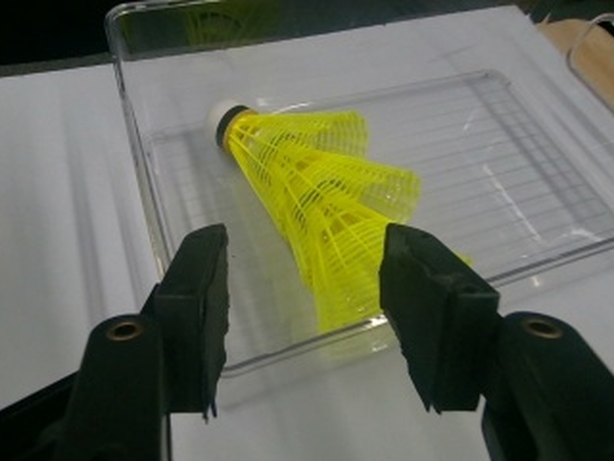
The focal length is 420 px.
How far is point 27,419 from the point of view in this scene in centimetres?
5.9

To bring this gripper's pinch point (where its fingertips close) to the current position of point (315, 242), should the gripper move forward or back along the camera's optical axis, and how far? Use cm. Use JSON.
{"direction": "forward", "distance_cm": 5.6}

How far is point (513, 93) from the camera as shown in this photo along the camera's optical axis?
30.2 centimetres

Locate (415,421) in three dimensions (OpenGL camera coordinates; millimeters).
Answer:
(45, -81, -180)

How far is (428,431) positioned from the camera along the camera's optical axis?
0.179 metres

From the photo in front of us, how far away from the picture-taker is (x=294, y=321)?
0.630 ft

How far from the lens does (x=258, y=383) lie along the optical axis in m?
0.176

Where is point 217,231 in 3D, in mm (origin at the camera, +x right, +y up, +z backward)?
(-21, 0, -99)

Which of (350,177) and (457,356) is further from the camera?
(350,177)

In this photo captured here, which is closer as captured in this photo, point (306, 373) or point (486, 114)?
point (306, 373)

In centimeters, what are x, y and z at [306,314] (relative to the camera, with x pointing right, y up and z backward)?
(-0.1, -3.9, -19.5)

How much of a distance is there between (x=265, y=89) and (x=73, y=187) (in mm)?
130

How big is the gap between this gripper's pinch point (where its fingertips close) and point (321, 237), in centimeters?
5.6

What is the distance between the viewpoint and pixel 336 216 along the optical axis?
0.170 m

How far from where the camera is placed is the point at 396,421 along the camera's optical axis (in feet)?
0.587

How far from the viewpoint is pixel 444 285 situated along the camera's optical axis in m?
0.077

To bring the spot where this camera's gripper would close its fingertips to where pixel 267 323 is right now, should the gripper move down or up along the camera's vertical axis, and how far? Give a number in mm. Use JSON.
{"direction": "down", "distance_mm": 36}

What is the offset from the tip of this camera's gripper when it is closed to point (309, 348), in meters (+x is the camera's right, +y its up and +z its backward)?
(0.002, -0.045, -0.072)

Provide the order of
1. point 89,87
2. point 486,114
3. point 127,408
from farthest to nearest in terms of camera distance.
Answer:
point 486,114 → point 89,87 → point 127,408

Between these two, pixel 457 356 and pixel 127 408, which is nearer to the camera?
pixel 127 408

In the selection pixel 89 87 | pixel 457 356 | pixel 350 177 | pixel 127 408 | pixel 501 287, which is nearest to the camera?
pixel 127 408

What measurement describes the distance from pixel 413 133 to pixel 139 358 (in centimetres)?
24.0

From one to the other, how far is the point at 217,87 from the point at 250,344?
16.2 centimetres

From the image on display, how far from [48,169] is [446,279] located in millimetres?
212

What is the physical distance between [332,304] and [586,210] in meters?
0.183

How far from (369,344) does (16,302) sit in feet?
0.524

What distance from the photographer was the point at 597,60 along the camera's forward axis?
13.14 inches
